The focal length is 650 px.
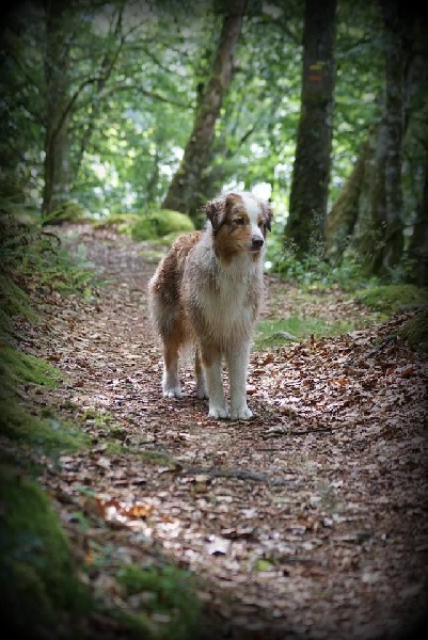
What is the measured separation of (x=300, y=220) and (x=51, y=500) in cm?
1227

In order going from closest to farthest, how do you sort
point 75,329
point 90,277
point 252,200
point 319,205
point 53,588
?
point 53,588 → point 252,200 → point 75,329 → point 90,277 → point 319,205

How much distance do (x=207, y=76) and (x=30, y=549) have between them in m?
22.3

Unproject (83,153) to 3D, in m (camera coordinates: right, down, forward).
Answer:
(-5.51, -7.06, 27.69)

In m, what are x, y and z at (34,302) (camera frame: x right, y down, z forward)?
(-2.56, -0.25, 9.37)

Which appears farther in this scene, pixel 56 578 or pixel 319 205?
pixel 319 205

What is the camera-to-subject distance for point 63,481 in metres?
4.12

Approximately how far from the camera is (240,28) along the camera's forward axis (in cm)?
1947

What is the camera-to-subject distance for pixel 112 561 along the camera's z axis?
324 centimetres

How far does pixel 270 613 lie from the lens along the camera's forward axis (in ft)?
10.9

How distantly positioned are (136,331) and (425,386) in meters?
5.43

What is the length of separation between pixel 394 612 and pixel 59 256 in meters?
9.78

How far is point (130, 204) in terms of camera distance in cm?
2908

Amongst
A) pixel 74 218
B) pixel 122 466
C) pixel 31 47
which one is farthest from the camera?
pixel 74 218

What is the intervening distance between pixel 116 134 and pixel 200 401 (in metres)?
21.4

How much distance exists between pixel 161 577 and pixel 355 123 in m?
17.2

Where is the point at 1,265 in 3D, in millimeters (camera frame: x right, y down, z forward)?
(-2962, -767, 9133)

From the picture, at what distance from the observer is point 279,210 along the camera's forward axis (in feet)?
104

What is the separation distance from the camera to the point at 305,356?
28.7 ft

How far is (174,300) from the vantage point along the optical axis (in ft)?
25.0

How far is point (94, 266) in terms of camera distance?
533 inches

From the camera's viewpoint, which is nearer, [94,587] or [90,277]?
[94,587]
